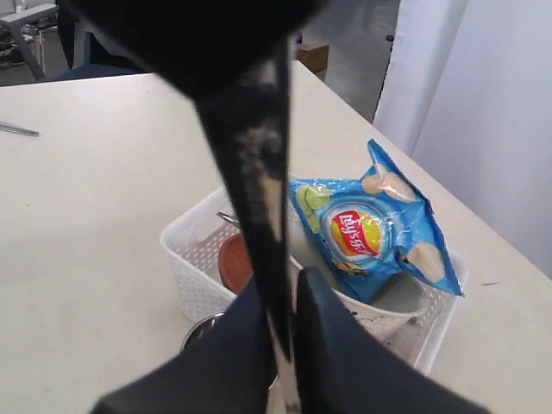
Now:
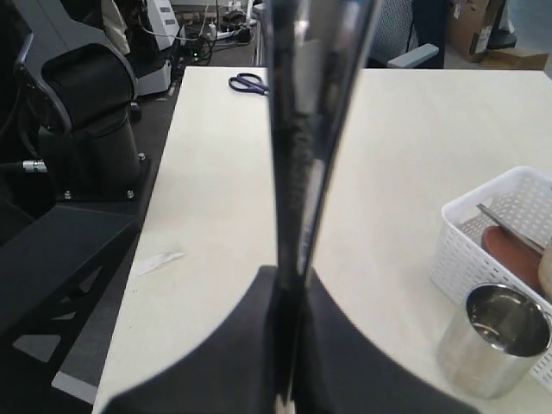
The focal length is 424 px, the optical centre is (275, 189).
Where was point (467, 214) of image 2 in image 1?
[205, 228]
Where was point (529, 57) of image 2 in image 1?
[313, 50]
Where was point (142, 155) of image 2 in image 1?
out of view
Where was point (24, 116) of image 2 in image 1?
out of view
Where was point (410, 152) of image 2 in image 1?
[166, 164]
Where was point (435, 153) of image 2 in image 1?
[192, 161]
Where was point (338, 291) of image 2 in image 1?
[61, 369]
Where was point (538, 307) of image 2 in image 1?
hidden
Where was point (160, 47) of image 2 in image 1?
out of view
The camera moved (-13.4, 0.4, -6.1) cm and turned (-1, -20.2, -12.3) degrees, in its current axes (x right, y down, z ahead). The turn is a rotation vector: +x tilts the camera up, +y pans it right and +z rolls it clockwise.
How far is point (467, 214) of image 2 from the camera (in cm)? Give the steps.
Match in image 1: (205, 228)
Lens distortion: small
Corrected for the turn = (205, 228) rotated by (1, 20.2, 12.3) degrees = (349, 221)
Shift in x = 349 - 467 = -118 px
Pixels from centre = 349 - 275 = 74 px
Depth = (focal length * move right - pixels from centre * move ahead) / shift = (424 * (-13.4) - 74 * (-6.1)) / (-118) = (-5681.6 - (-451.4)) / (-118) = -5230.2 / (-118) = 44.3 cm
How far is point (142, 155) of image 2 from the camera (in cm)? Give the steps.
Match in image 1: out of view, so can't triangulate
Depth ~ 55.6 cm
